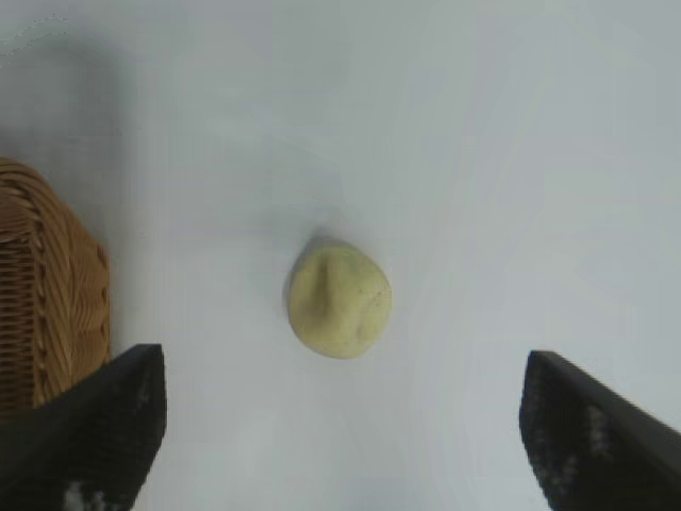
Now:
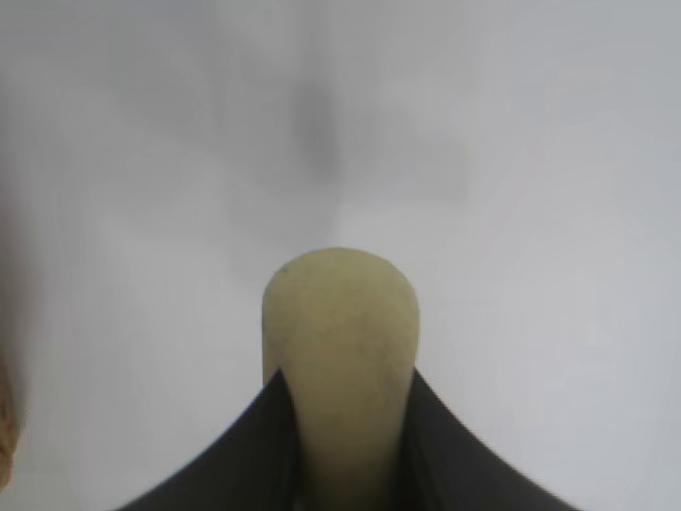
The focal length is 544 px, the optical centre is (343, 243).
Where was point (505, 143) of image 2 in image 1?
[443, 207]
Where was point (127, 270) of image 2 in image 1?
[209, 286]
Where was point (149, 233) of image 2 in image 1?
[226, 261]
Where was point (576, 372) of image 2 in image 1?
[496, 351]
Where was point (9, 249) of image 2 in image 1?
[133, 272]
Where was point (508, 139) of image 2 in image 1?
[445, 205]
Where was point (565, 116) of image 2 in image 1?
[476, 192]
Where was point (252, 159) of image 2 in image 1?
[294, 215]
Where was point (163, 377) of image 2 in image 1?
[225, 360]
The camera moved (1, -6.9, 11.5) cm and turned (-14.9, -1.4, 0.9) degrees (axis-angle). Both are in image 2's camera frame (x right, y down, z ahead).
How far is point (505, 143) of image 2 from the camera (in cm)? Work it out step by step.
Same point in image 1: (443, 207)
Lens distortion: small
Corrected for the turn = (443, 207) rotated by (14.9, 1.4, -0.9) degrees = (461, 57)
Disparity in y = 57 - 143 = -86 px
Pixels from centre = 57 - 243 = -186 px
Depth = (focal length · move down - pixels from centre · move ahead) / disparity = (544 · (-6.9) - (-186) · 11.5) / (-86) = (-3753.6 - (-2139)) / (-86) = -1614.6 / (-86) = 18.8 cm
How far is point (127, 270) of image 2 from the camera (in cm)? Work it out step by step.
Same point in image 1: (209, 286)
Lens distortion: small
Corrected for the turn = (209, 286) rotated by (14.9, 1.4, -0.9) degrees = (221, 146)
Disparity in y = 146 - 270 = -124 px
Pixels from centre = 146 - 243 = -97 px
Depth = (focal length · move down - pixels from centre · move ahead) / disparity = (544 · (-6.9) - (-97) · 11.5) / (-124) = (-3753.6 - (-1115.5)) / (-124) = -2638.1 / (-124) = 21.3 cm
